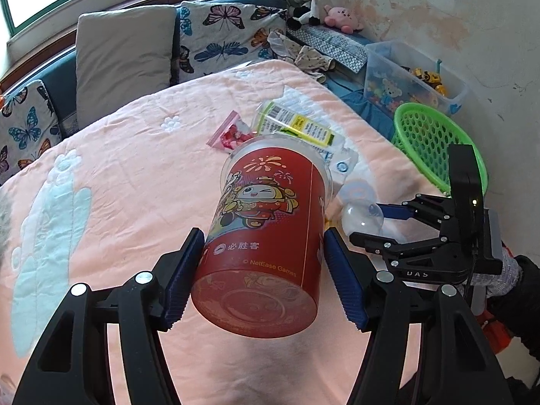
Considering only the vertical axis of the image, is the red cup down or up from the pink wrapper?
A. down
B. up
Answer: A
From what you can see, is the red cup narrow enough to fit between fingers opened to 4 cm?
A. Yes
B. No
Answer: B
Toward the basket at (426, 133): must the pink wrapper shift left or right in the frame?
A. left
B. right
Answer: B
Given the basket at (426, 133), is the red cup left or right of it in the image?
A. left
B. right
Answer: A
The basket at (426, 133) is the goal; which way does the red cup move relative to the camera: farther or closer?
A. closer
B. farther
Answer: B
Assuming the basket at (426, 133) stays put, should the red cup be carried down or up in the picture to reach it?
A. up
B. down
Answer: A
